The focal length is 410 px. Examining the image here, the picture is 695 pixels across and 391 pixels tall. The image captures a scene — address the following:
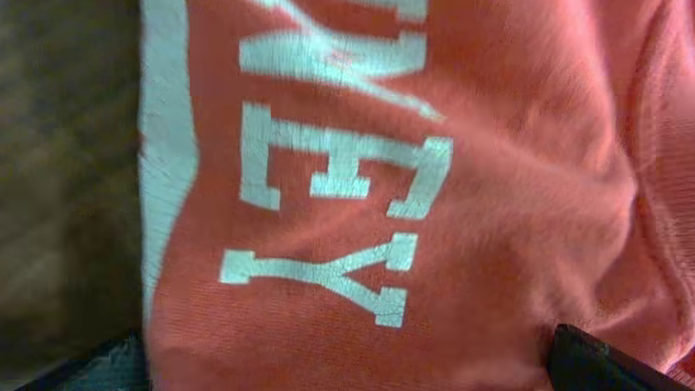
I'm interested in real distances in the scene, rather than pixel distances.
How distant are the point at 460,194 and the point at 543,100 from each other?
3.0 centimetres

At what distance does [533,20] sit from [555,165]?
0.107ft

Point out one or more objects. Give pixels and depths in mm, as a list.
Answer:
- shirt (455, 228): 91 mm

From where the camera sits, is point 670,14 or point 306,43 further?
point 670,14

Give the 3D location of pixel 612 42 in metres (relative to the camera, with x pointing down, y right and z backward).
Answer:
(-0.039, 0.067, -0.103)

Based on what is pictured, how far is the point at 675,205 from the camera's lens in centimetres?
10.5

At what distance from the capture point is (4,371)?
88mm

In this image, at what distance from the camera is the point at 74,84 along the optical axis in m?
0.090

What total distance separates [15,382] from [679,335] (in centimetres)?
15.8

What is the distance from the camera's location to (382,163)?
0.084 m

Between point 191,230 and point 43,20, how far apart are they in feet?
0.180

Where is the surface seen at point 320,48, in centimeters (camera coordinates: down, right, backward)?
(-2.8, -0.5, -7.9)

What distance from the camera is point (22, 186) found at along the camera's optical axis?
87 millimetres

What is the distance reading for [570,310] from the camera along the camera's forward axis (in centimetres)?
9.8

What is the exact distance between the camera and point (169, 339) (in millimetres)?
82

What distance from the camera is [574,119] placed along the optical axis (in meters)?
0.095
